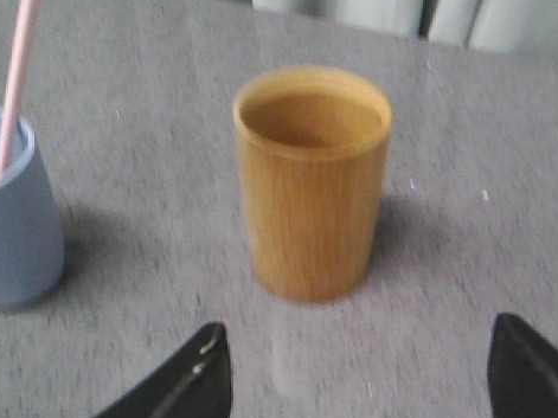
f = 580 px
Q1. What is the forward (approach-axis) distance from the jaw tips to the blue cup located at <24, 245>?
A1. 7.4 inches forward.

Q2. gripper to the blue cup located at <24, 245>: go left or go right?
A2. The answer is left.

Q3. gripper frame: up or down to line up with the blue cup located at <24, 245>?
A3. Move down.

